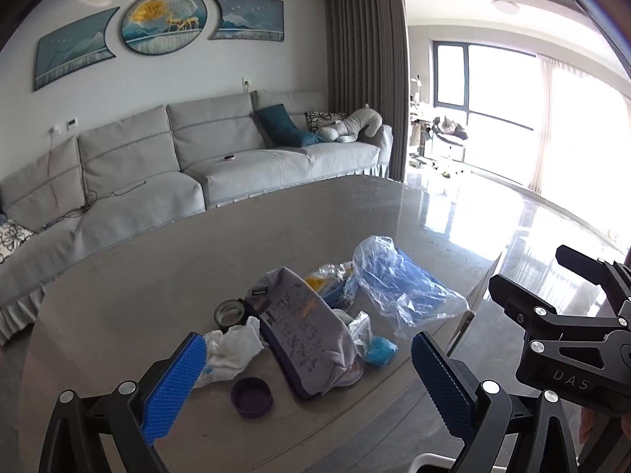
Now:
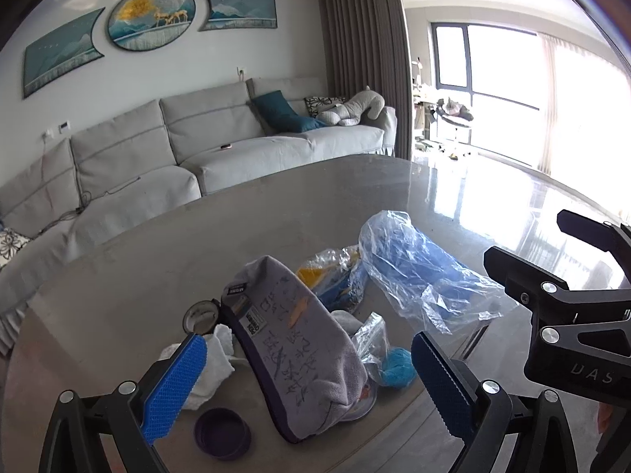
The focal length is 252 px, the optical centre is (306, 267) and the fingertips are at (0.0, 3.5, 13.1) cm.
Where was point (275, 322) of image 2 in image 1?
[289, 316]
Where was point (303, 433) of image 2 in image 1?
[313, 389]
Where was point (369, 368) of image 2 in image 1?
[358, 348]
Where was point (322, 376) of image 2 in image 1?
[328, 349]
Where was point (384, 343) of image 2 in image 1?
[368, 332]
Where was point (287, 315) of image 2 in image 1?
[299, 311]
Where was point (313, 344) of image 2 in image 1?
[319, 330]
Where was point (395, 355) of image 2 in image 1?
[377, 341]
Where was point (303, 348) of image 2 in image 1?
[312, 334]
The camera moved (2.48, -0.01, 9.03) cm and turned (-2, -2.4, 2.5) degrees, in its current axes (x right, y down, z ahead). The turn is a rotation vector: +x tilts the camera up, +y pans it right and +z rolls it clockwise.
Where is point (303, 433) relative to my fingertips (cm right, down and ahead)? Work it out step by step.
Match in image 1: (313, 389)
Lens distortion: too large to triangulate
Depth by eye ≈ 15.7 cm
Right of the camera ≈ -0.2 cm
Down from the camera ≈ 12.3 cm
Offset = (right, down, depth) − fingertips = (-0.2, 12.3, 15.7) − (0.0, 3.5, 13.1) = (-0.2, 8.8, 2.6) cm
Is that point where the fingertips would close? no
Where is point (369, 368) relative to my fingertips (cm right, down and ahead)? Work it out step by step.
Match in image 1: (358, 348)
Lens distortion: too large to triangulate
Depth by eye ≈ 19.0 cm
Right of the camera ≈ 5.2 cm
Down from the camera ≈ 8.3 cm
Offset = (right, down, depth) − fingertips = (5.2, 8.3, 19.0) − (0.0, 3.5, 13.1) = (5.2, 4.8, 5.9) cm
Is that point where the fingertips would close? no
